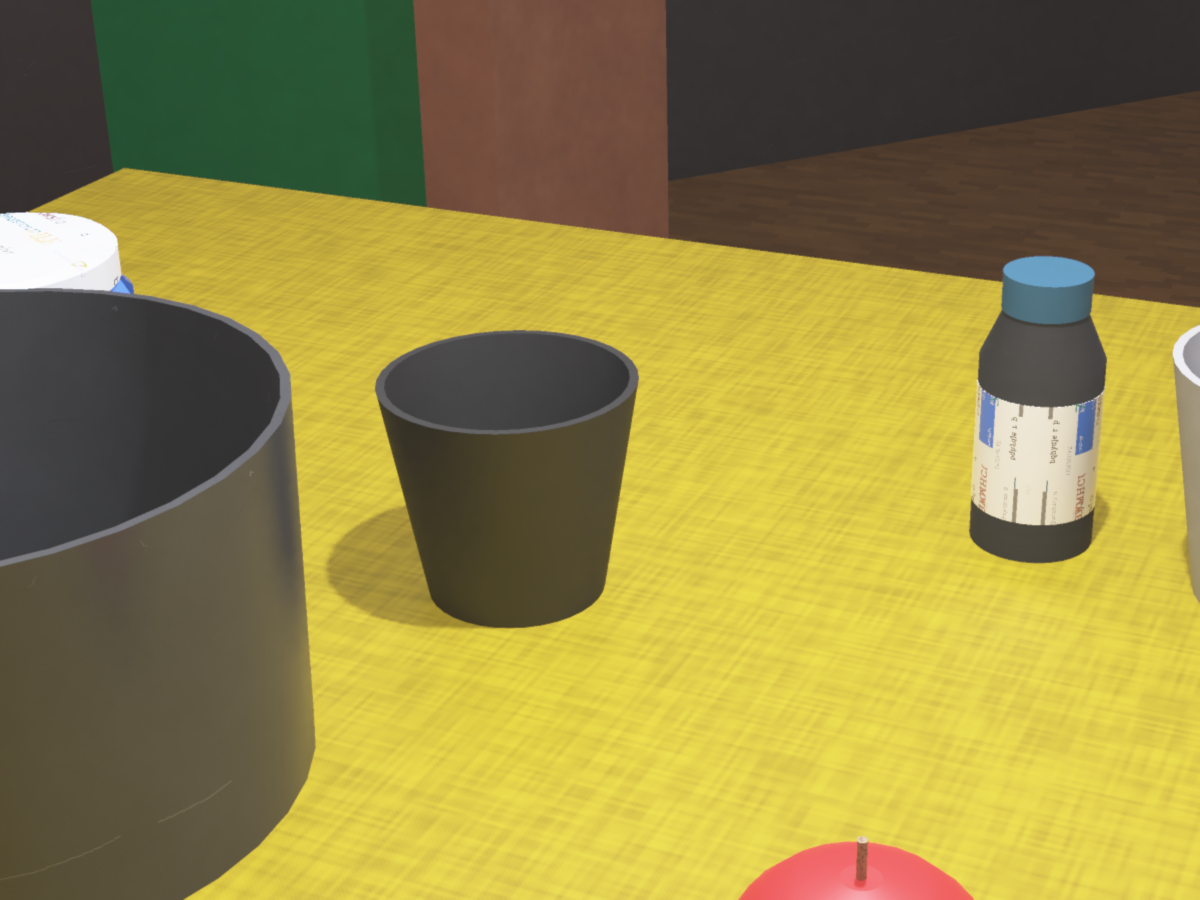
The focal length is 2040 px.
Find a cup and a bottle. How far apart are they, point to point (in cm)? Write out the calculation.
Cup: pixel (516, 489), depth ~ 64.6 cm
Bottle: pixel (1038, 416), depth ~ 68.6 cm
Offset in the image plane ~ 17.5 cm
Depth offset = 68.6 - 64.6 = 4.0 cm
Total distance = sqrt(offset in the image plane**2 + depth offset**2) = sqrt(17.5**2 + 4.0**2) = 18.0 cm
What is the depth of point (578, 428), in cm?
64.1
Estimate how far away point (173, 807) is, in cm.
53.8
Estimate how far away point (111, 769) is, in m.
0.520
